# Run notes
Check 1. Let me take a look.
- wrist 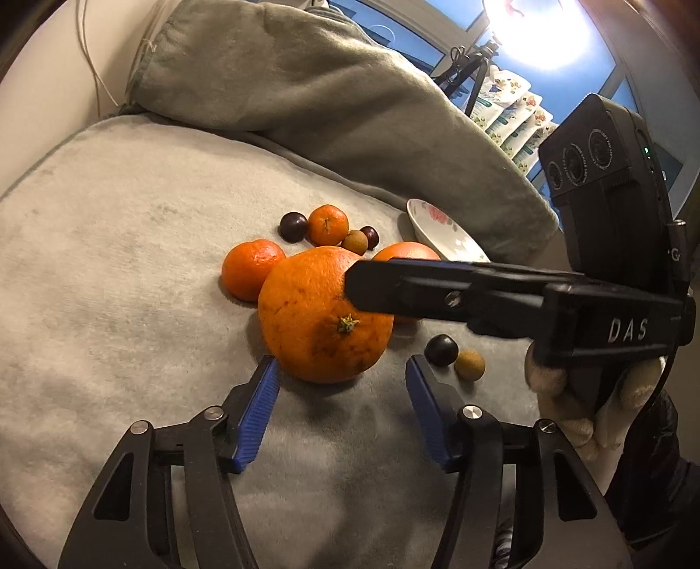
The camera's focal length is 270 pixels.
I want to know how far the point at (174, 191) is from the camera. 18.1cm.
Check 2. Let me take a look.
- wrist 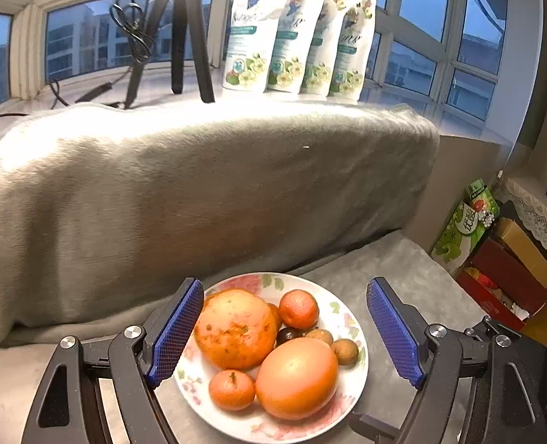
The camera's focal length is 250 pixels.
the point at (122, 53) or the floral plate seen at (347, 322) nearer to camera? The floral plate seen at (347, 322).
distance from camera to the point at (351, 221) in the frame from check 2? 31.4cm.
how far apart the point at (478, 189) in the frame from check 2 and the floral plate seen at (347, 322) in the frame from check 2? 60.0cm.
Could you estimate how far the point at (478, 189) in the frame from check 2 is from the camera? 51.8cm.
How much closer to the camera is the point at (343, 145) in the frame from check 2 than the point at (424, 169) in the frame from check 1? 13.4cm.
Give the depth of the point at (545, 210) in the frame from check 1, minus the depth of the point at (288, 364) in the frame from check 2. 28.1cm.
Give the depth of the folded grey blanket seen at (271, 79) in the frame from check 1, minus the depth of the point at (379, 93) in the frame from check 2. -93.0cm.
